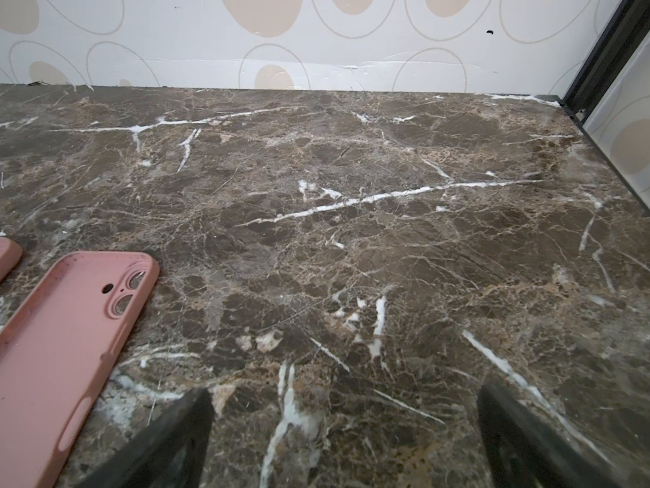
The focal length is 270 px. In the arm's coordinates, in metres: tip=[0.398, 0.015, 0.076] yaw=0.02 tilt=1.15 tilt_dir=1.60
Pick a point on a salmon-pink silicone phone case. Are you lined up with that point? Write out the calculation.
Salmon-pink silicone phone case: pixel (24, 396)
Spot straight below the gripper: (343, 428)
Offset right in the picture ≈ -0.179 m
Offset up in the picture ≈ 0.016 m
Picture right, in the arm's axes = (cos(yaw), sin(yaw)) = (cos(0.02), sin(0.02)) = (1.000, 0.020)
Picture up, in the arm's axes = (-sin(yaw), cos(yaw)) = (-0.020, 1.000)
Move = offset right · picture right + offset up · picture up = -0.179 · (1.000, 0.020) + 0.016 · (-0.020, 1.000) = (-0.179, 0.012) m
New position = tip + move = (0.398, 0.015) + (-0.179, 0.012) = (0.219, 0.027) m
Length of the move = √((-0.179)² + 0.012²) = 0.179 m
Lined up (within 0.02 m)? 0.179 ≥ 0.02, so no
